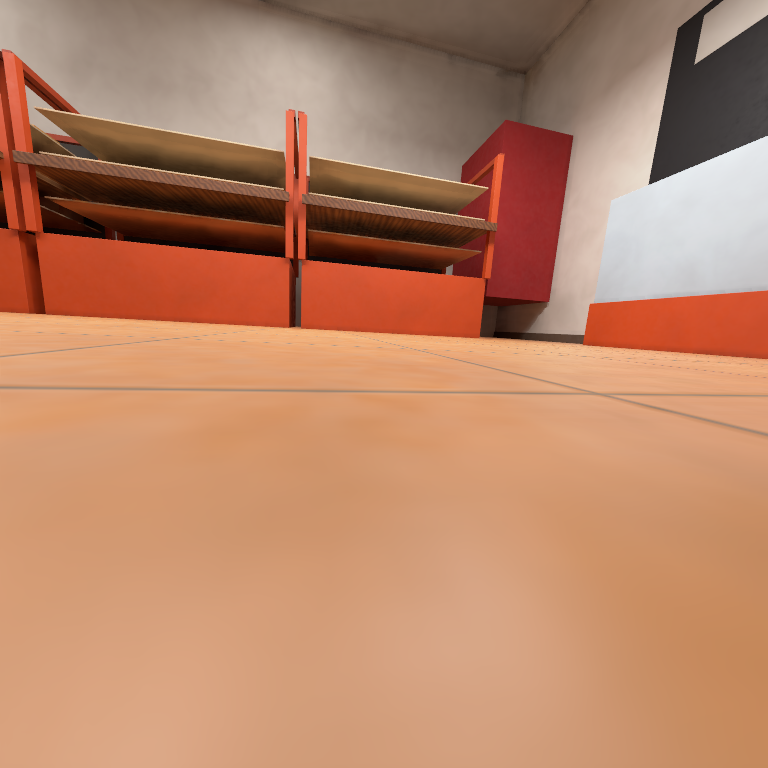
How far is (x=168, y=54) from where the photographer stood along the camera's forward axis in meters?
3.593

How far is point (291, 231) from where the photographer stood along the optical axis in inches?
101.14

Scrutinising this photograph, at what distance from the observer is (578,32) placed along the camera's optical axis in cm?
360.9

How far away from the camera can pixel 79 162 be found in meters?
2.138

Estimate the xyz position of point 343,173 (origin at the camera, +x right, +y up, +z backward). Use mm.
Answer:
(-366, 1904, -2812)

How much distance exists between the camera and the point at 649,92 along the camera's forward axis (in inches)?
111.42

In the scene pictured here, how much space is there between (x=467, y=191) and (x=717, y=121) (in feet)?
5.998

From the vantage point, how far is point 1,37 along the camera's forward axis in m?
3.269

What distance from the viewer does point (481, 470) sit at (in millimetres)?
97

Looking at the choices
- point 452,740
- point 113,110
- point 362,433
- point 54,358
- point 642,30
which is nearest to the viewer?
point 452,740

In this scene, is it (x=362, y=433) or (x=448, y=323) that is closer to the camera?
(x=362, y=433)

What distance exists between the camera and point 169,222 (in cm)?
266.4

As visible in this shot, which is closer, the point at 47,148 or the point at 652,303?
the point at 652,303

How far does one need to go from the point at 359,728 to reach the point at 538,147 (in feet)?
15.892

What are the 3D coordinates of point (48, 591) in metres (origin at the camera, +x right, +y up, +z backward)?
(-0.050, -0.031, -0.047)

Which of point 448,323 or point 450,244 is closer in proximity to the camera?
point 448,323

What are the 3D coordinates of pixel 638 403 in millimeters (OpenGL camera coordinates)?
(180, -14, -220)

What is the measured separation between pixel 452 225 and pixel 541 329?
2091mm

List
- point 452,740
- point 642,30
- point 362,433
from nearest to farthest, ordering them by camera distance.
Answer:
point 452,740 < point 362,433 < point 642,30

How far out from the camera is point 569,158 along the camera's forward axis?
3.694 m

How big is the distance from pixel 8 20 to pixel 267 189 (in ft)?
12.777

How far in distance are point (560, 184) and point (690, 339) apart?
2788 millimetres

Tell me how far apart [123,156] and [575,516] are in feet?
13.412
